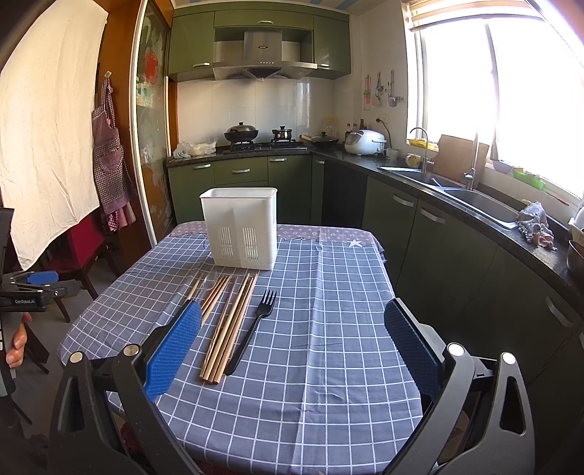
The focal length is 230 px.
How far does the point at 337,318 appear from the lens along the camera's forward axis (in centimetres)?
34.2

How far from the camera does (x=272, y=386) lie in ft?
0.78

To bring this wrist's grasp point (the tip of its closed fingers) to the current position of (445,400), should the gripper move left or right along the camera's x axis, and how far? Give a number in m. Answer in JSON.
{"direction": "right", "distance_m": 0.045}

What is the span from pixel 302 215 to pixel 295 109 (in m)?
1.18

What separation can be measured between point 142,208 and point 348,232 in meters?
1.25

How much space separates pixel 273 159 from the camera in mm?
1835

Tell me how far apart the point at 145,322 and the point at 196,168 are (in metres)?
1.67

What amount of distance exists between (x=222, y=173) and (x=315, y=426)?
187.8 centimetres

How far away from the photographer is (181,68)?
1367mm

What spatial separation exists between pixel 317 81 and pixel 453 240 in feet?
7.43

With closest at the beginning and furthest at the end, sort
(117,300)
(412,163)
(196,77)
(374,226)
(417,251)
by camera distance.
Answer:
(117,300), (417,251), (374,226), (412,163), (196,77)

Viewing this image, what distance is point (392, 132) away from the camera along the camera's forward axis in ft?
5.09

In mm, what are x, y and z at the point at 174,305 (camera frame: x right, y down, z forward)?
(-210, 117, 358)

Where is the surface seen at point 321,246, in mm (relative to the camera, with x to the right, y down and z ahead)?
(77, 14, 545)

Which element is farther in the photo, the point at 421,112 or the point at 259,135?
the point at 259,135

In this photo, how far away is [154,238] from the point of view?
1.33 meters

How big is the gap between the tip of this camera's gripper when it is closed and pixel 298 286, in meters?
0.29

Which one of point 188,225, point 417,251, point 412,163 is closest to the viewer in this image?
point 188,225

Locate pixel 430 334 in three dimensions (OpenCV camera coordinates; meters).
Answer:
(0.058, 0.039, 0.074)

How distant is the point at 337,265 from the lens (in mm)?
476

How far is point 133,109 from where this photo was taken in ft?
2.95

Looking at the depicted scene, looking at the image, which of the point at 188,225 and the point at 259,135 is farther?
the point at 259,135

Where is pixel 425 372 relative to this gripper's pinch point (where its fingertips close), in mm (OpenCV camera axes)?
(51, 14, -65)

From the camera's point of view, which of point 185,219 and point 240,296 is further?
point 185,219

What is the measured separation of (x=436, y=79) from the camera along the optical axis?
1056 mm

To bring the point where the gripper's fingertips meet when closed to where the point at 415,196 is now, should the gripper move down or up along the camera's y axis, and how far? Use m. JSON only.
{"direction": "up", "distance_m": 0.220}

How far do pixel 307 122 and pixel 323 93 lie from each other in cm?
40.1
